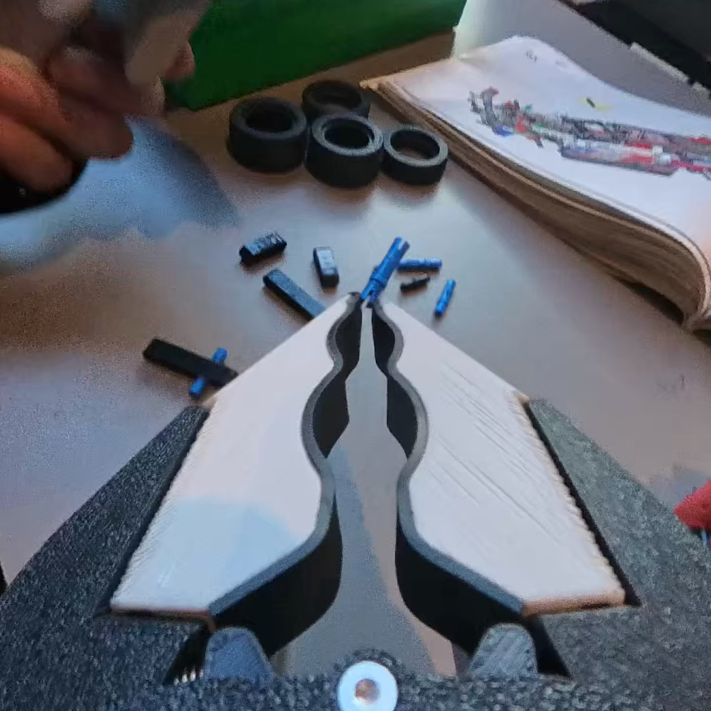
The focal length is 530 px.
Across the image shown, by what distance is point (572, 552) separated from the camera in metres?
0.07

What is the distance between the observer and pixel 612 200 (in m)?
0.28

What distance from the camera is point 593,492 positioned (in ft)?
0.26

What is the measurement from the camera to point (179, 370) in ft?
0.71

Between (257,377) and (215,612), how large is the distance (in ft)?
0.16

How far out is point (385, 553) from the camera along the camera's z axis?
189 mm

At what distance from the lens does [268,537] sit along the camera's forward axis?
7.2cm

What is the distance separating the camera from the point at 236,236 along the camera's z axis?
0.887 ft

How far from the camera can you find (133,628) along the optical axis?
6.2 centimetres

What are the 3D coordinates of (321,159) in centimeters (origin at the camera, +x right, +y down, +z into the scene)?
(-1.9, -10.9, 29.4)

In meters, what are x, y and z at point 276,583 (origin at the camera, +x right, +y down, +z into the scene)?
(-0.010, 0.029, 0.066)

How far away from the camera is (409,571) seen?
75 millimetres

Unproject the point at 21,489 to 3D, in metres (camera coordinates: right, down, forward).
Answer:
(-0.114, 0.046, 0.185)
